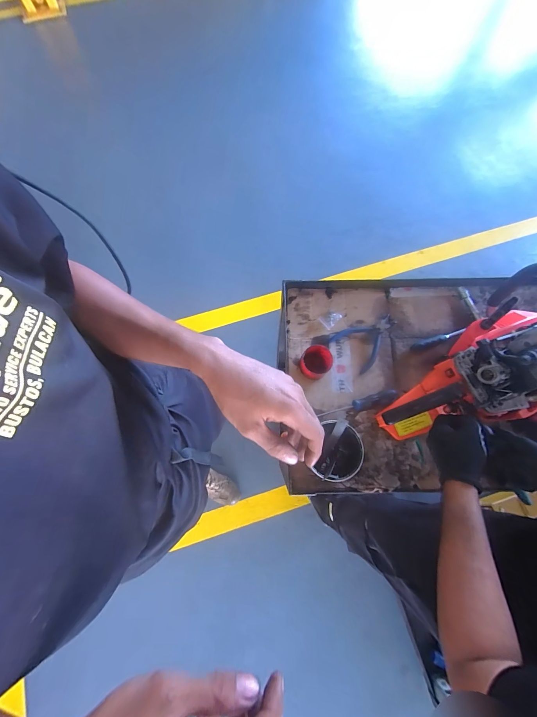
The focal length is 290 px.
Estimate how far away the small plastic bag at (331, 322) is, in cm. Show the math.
Endpoints: (324, 327), (339, 312)
Actual size ≈ 5.1 cm
Size in the image = √((339 − 324)² + (327 − 312)²) = 21 px
Depth = focal length × actual size ÷ size in the image = 290 × 5.1 ÷ 21 = 70.4 cm
